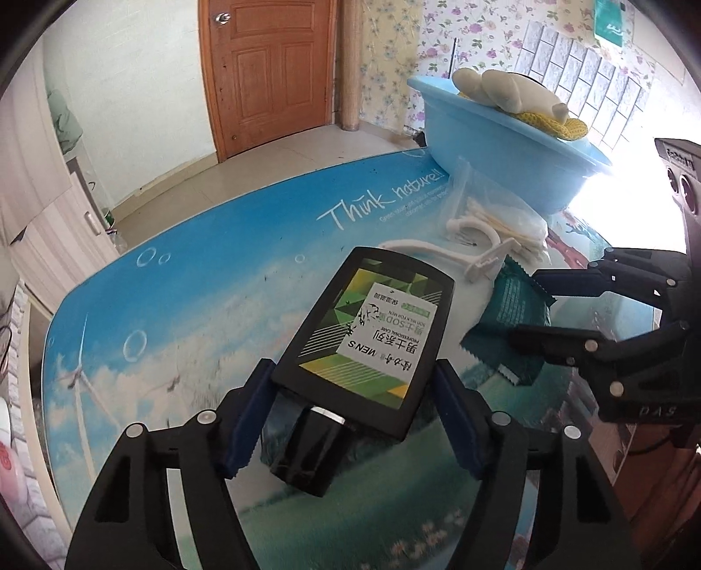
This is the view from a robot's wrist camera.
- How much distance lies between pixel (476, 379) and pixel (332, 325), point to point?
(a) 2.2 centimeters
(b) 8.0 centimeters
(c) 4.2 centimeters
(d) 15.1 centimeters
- b
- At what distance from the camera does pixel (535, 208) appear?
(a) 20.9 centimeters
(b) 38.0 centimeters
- a
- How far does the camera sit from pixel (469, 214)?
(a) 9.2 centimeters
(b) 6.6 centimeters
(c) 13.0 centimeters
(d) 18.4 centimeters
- d
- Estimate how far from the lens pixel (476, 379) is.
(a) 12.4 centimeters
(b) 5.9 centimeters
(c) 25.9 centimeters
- a
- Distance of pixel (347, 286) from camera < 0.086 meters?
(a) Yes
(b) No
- b
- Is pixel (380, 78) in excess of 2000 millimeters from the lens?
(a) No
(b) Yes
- a
